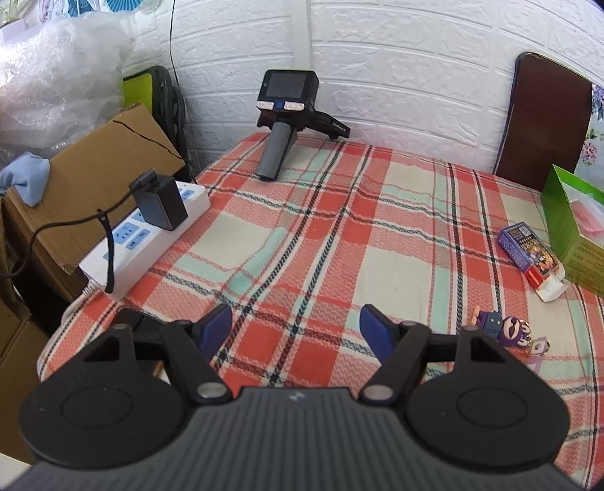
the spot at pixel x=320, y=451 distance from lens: 4 centimetres
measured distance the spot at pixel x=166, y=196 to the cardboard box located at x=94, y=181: 21 centimetres
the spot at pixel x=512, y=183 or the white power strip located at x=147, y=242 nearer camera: The white power strip located at x=147, y=242
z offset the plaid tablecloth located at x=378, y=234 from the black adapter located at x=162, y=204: 4 centimetres
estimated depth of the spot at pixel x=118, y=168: 39 centimetres
